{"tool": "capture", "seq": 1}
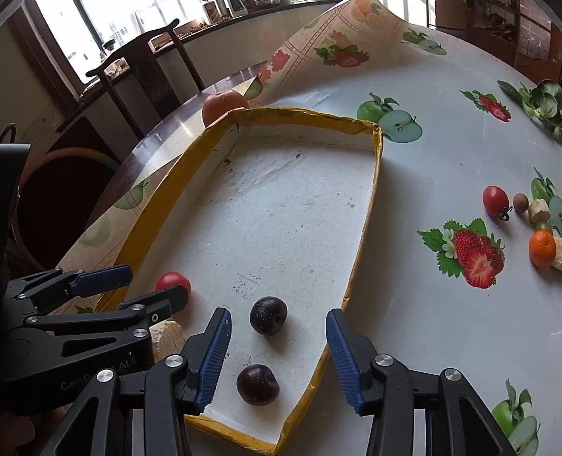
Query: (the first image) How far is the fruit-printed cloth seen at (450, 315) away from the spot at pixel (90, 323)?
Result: approximately 23.0 centimeters
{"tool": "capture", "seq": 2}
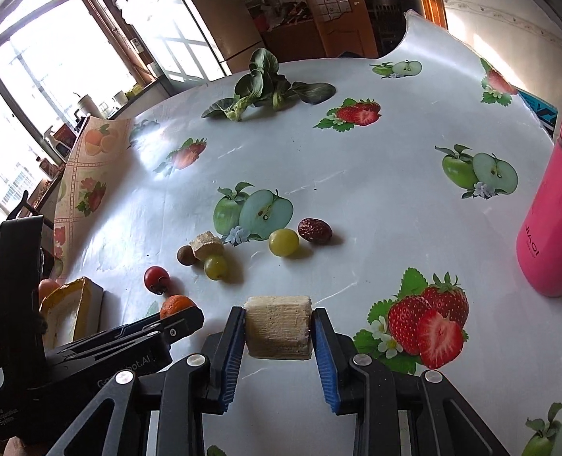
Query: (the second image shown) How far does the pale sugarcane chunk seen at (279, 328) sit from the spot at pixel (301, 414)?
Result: approximately 7.9 centimeters
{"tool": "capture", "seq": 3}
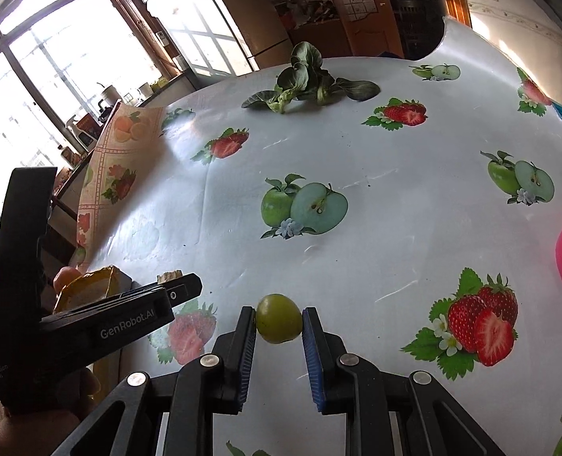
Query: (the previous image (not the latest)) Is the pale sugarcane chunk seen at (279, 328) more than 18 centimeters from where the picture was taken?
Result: no
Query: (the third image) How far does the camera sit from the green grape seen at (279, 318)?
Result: approximately 10.9 centimeters
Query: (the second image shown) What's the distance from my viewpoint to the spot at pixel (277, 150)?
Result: approximately 29.9 centimeters
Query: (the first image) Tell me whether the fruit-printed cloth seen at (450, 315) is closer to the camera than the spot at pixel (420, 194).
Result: yes
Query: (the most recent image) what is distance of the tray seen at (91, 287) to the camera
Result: approximately 30.6 centimeters
